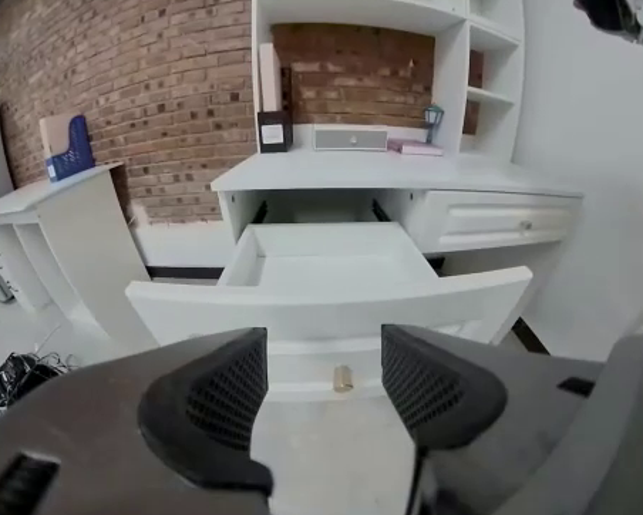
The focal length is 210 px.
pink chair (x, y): not found
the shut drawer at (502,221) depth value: 40.6 cm
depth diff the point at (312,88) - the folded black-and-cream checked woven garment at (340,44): not found
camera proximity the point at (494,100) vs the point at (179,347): the point at (179,347)
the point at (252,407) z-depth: 8.9 cm
